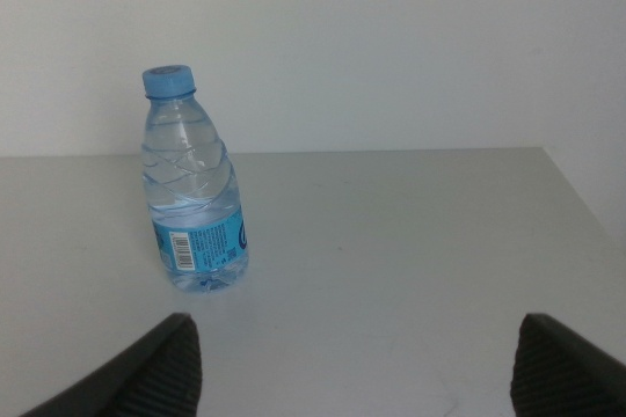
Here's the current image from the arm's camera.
### 100 millimetres wide hole, the bottle pass or not
Yes or no?
yes

### The bottle length, in mm? No need to be exact. Don't use digits.
one hundred sixty-eight millimetres

### Estimate the camera's range to the printed label. [mm] No need to be exact. Don't use digits.
three hundred eighty-five millimetres

